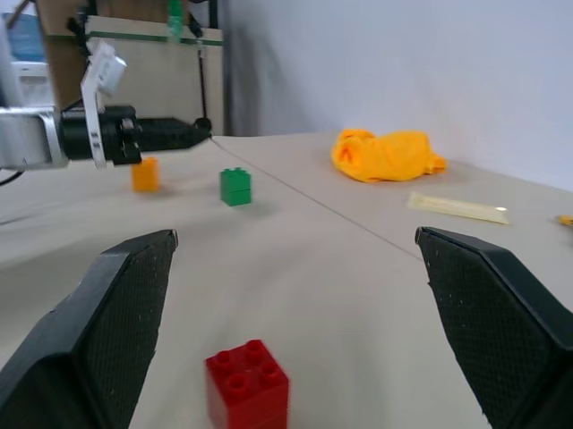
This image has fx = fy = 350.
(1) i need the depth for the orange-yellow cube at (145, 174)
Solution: 48.3 centimetres
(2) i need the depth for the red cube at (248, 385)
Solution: 16.2 centimetres
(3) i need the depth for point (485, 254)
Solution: 7.4 centimetres
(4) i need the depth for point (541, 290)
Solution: 6.5 centimetres
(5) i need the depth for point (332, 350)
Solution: 23.0 centimetres
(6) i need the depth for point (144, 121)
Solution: 35.7 centimetres
